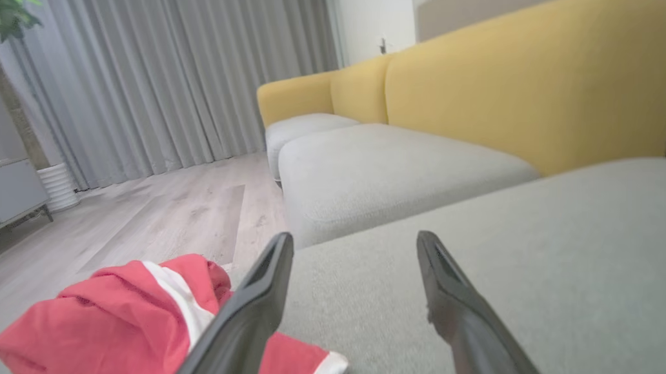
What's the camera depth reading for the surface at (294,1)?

Approximately 3.37 m.

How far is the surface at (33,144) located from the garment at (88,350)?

Approximately 3.31 m.

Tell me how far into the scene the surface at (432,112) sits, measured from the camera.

Its depth is about 1.19 m.

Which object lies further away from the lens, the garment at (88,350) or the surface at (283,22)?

I think the surface at (283,22).

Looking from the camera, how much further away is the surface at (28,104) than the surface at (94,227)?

Estimated 0.96 m.

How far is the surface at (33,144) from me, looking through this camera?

2.57 m.

